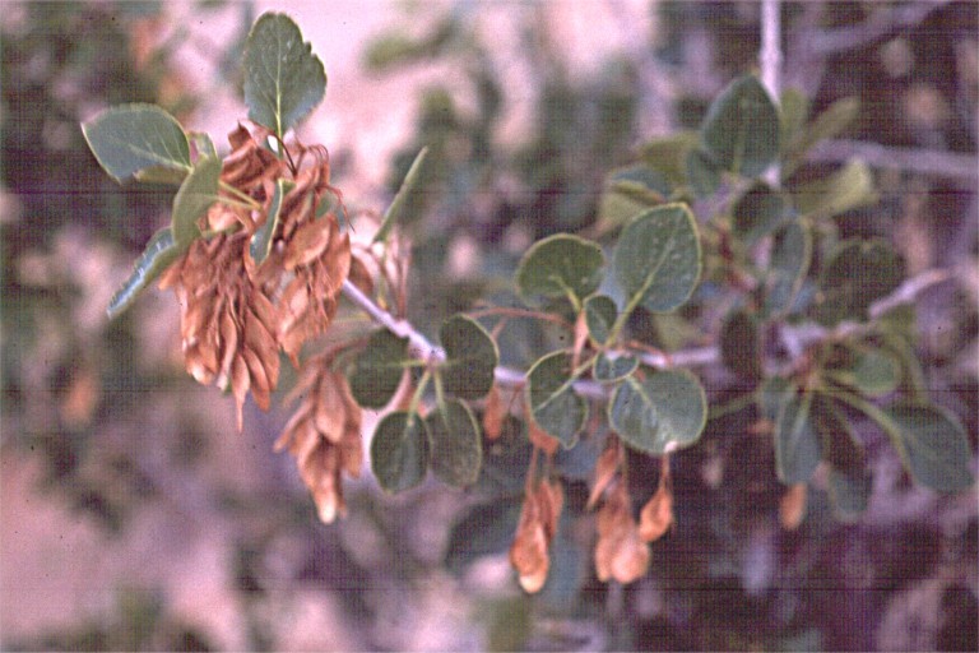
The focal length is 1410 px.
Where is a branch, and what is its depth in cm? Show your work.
Position in the image: (653, 361)
Opposite edges: (362, 310), (949, 274)
Apparent size = sqrt((949 - 362)^2 + (310 - 274)^2) = 588 px
Real size: about 19.5 cm
Distance = focal length * real size / apparent size = 1410 * 19.5 / 588 = 46.8 cm
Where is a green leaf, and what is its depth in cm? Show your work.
Position in the image: (281, 74)
Opposite edges: (273, 13), (284, 133)
Apparent size = sqrt((284 - 273)^2 + (133 - 13)^2) = 121 px
Real size: about 3.3 cm
Distance = focal length * real size / apparent size = 1410 * 3.3 / 121 = 38.5 cm
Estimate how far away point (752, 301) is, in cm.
49.2
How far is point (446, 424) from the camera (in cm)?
43.1
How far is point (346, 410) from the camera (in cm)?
42.1
